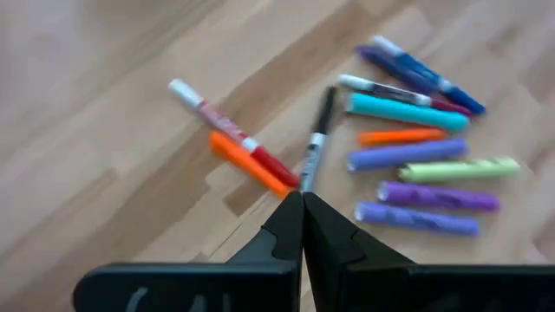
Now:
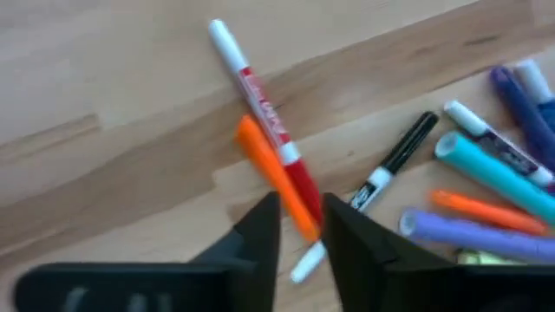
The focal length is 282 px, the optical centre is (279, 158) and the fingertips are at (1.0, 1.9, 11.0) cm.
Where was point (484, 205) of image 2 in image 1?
[397, 132]
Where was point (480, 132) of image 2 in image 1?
[369, 87]
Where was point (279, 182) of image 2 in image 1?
[252, 167]
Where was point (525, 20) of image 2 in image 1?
[364, 14]
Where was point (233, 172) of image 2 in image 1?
[219, 173]
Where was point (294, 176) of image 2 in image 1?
[259, 159]
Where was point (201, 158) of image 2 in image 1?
[193, 171]
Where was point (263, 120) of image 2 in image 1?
[225, 130]
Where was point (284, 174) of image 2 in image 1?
[252, 160]
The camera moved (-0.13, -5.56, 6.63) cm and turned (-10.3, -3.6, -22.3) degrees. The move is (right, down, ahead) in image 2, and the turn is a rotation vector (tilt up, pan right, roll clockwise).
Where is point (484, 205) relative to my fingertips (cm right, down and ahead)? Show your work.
In image 1: (397, 132)
Lens distortion: small
Corrected for the turn = (397, 132) rotated by (10.3, 3.6, 22.3) degrees = (432, 133)
Disparity in y = 133 − 205 = -72 px
Pixels from centre = 133 − 158 = -25 px
Depth = (focal length × move down − pixels from centre × move ahead) / disparity = (282 × (-5.56) − (-25) × 6.63) / (-72) = (-1567.92 − (-165.75)) / (-72) = -1402.17 / (-72) = 19.5 cm
Right of the camera ≈ 14.4 cm
Down from the camera ≈ 3.3 cm
From the fingertips = (right, down, depth) − fingertips = (14.4, 3.3, 19.5) − (1.0, 1.9, 11.0) = (13.4, 1.4, 8.5) cm
Between the fingers? no
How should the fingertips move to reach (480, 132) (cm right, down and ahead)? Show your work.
In image 1: (369, 87)
Lens distortion: small
Corrected for the turn = (369, 87) rotated by (10.3, 3.6, 22.3) degrees = (426, 76)
Disparity in y = 76 − 132 = -56 px
Pixels from centre = 76 − 158 = -82 px
Depth = (focal length × move down − pixels from centre × move ahead) / disparity = (282 × (-5.56) − (-82) × 6.63) / (-56) = (-1567.92 − (-543.66)) / (-56) = -1024.26 / (-56) = 18.3 cm
Right of the camera ≈ 13.2 cm
Down from the camera ≈ -1.7 cm
From the fingertips = (right, down, depth) − fingertips = (13.2, -1.7, 18.3) − (1.0, 1.9, 11.0) = (12.2, -3.6, 7.3) cm
Between the fingers? no
